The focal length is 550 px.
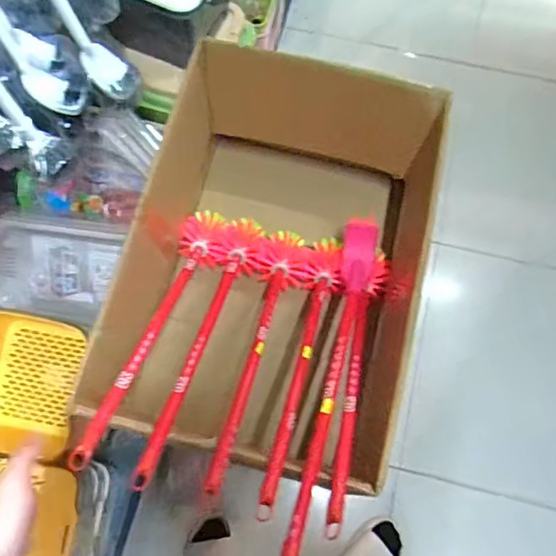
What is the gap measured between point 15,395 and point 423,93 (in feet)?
2.895

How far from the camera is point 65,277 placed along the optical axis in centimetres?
114.7

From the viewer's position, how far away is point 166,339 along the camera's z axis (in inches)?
40.04

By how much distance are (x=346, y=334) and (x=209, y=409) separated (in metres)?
0.364

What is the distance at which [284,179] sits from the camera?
1063 millimetres

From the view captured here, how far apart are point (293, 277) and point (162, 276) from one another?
22.8 cm

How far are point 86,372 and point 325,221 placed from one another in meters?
0.545

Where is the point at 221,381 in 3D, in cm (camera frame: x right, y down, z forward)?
(-10.7, 19.8, 104.9)

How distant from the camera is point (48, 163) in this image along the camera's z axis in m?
0.819

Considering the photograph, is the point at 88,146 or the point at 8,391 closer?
the point at 8,391

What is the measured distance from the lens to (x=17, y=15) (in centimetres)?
87.3

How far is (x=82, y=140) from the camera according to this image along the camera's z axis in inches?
46.48

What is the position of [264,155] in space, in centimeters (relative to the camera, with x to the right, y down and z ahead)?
(-2.5, -23.5, 105.9)

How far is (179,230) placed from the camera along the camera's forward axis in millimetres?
944

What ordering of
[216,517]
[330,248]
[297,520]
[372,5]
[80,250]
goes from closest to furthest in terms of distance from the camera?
[297,520] → [330,248] → [80,250] → [216,517] → [372,5]

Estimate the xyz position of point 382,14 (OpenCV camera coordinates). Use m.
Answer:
(0.413, -1.044, 2.178)

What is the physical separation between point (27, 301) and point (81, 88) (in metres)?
0.505

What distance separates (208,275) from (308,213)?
0.226m

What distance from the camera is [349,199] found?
1025 mm

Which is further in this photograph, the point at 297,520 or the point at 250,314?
the point at 250,314

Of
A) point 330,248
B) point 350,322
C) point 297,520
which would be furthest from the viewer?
point 330,248

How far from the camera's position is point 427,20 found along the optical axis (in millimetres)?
2077

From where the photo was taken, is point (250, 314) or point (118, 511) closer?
point (250, 314)
